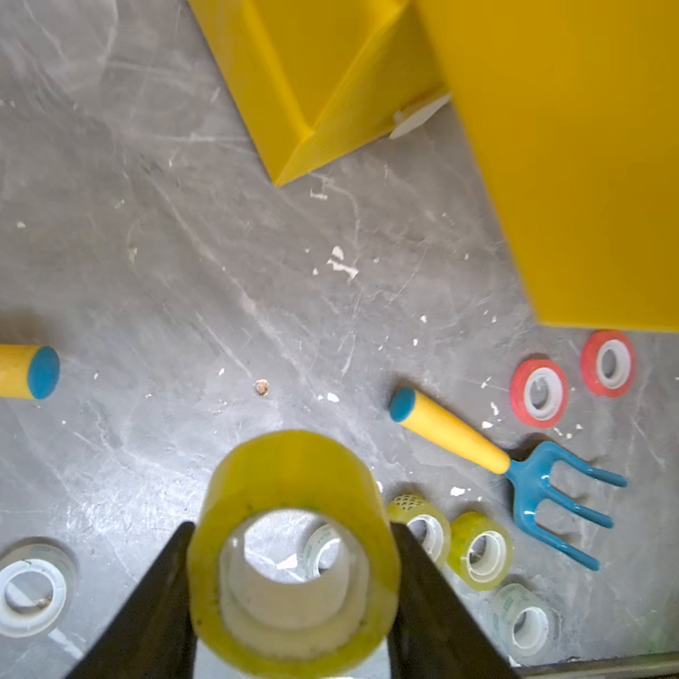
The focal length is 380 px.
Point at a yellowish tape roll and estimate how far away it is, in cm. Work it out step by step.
Pixel: (477, 531)
Edge pixels: (450, 548), (512, 555)
Size in the image = √((512 − 450)² + (555 − 548)²) = 62 px
Actual size ≈ 4.9 cm
Depth = focal length × actual size ÷ size in the image = 380 × 4.9 ÷ 62 = 30.0 cm
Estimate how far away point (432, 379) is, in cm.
29.1
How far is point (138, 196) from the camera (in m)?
0.24
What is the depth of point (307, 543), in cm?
26.4
